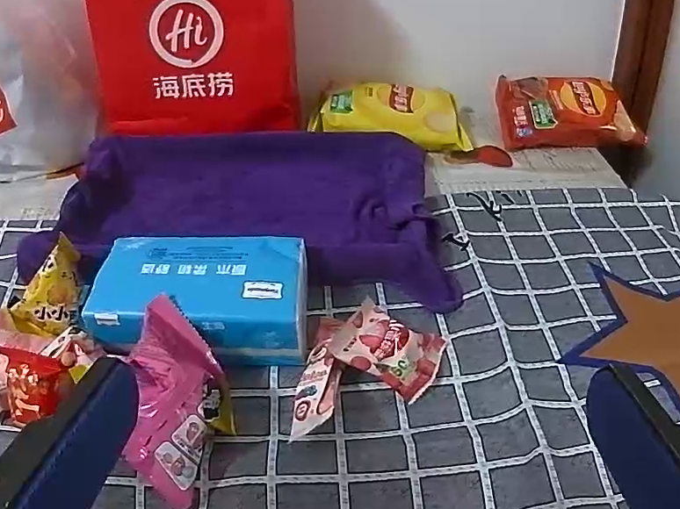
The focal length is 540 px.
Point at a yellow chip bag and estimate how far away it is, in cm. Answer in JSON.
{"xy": [373, 106], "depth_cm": 64.1}
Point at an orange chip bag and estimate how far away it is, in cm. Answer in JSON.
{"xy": [538, 111], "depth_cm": 66.0}
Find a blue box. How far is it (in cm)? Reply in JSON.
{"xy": [242, 289], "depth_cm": 36.1}
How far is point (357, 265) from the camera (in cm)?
43.9
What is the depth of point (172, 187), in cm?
56.5
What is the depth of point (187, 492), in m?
0.274
